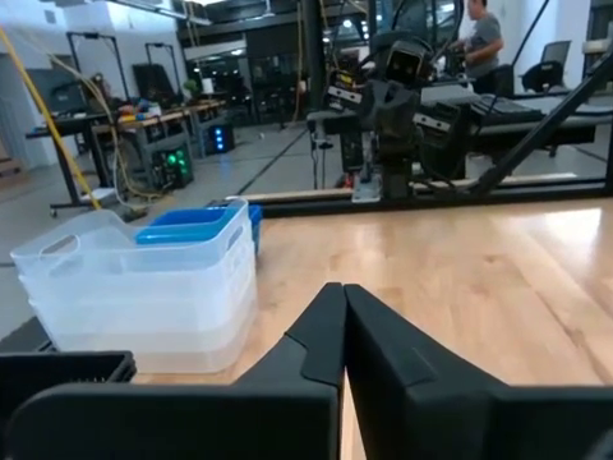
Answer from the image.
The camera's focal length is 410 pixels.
[request] What distance is point (120, 421) from the camera at? Reply in plain English.
[reply] Point (120, 421) is at a depth of 3.5cm.
[request] What distance is point (397, 271) from the camera at? Reply in plain English.
[reply] Point (397, 271) is at a depth of 51.9cm.
[request] What distance is point (219, 256) from the camera at? Reply in plain English.
[reply] Point (219, 256) is at a depth of 34.8cm.
[request] What distance is point (405, 295) from the camera at? Reply in plain English.
[reply] Point (405, 295) is at a depth of 46.3cm.
[request] What distance is point (175, 215) from the camera at? Reply in plain English.
[reply] Point (175, 215) is at a depth of 61.8cm.
[request] What distance is point (554, 53) from the camera at? Reply in plain English.
[reply] Point (554, 53) is at a depth of 364.5cm.
